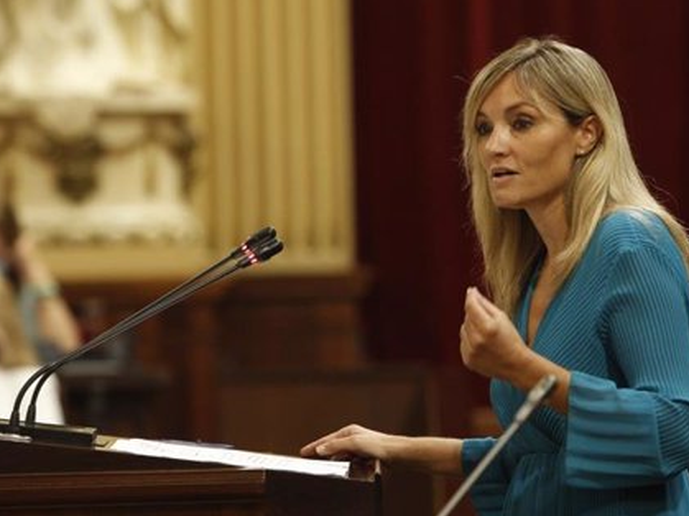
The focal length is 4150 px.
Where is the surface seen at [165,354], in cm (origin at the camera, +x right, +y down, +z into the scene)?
(-67, 36, 1544)

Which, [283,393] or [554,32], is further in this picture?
[554,32]

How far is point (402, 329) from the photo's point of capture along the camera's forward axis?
17.0 m

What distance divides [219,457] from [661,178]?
1101 centimetres

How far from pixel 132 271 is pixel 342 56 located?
153cm

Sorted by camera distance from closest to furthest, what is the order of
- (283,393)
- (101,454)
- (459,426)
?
(101,454) → (283,393) → (459,426)

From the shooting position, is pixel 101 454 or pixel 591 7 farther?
pixel 591 7

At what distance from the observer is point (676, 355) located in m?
5.74

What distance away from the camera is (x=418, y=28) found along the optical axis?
55.1ft

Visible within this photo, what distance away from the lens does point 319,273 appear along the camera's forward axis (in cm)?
1594

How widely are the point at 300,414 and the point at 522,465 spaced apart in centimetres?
699

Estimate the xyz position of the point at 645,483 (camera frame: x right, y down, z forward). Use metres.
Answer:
(0.42, 0.31, 5.76)

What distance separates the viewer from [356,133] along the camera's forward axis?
55.5 feet

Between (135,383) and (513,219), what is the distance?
7574mm

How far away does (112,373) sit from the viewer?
13.8m

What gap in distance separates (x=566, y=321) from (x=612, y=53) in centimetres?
1095

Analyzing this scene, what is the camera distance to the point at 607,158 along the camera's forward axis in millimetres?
6041

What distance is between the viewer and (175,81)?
589 inches

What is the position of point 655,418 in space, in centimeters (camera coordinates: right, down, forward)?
(42, 22, 563)

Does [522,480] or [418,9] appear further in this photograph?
[418,9]

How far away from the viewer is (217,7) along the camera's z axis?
15966 millimetres

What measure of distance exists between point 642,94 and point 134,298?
2898 mm

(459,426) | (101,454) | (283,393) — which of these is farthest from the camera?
(459,426)
